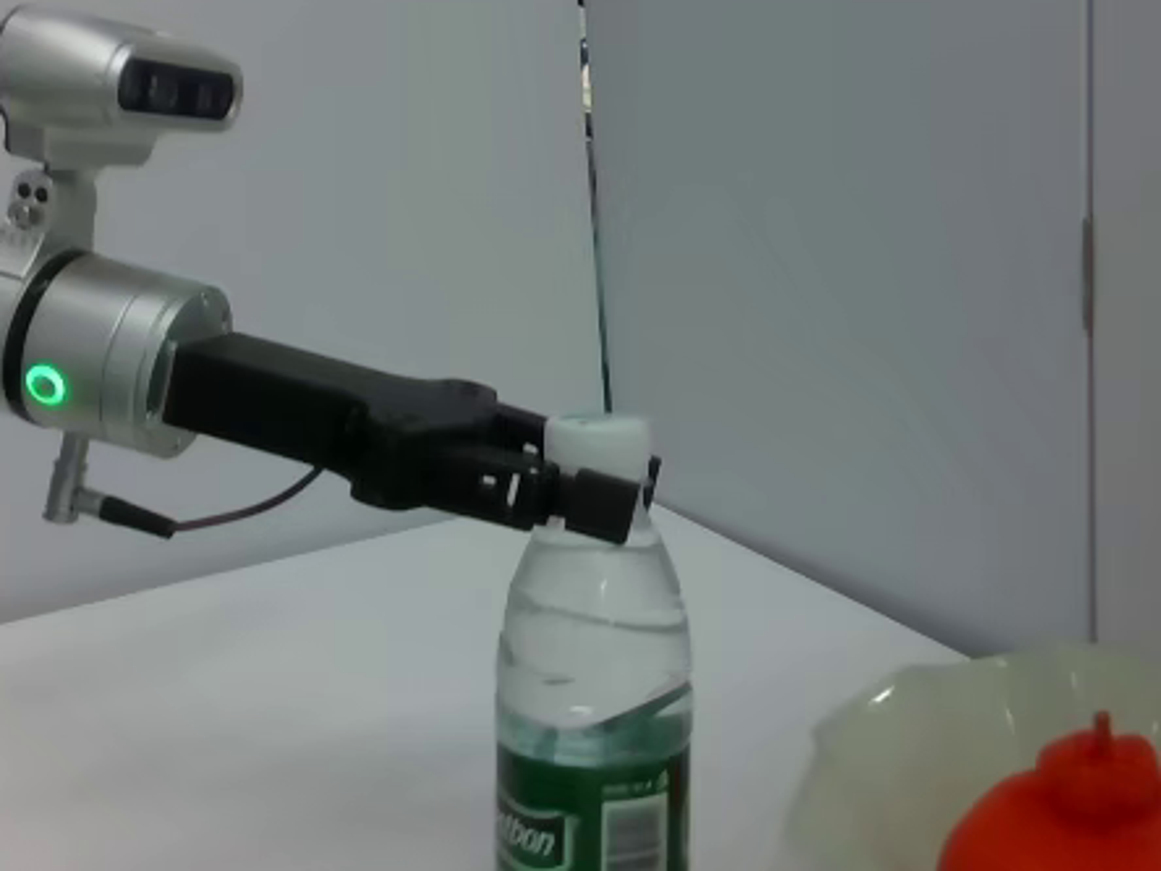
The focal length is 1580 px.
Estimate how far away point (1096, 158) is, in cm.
64.5
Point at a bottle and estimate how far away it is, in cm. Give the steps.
Pixel: (592, 660)
Opposite edges: (498, 712), (691, 712)
Size in the image = 691 - 498 = 193 px
Physical size ≈ 5.6 cm
Distance from the camera = focal length × physical size / size in the image = 1580 × 5.6 / 193 = 45.8 cm
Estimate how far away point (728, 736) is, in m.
0.687
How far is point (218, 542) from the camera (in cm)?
93.9
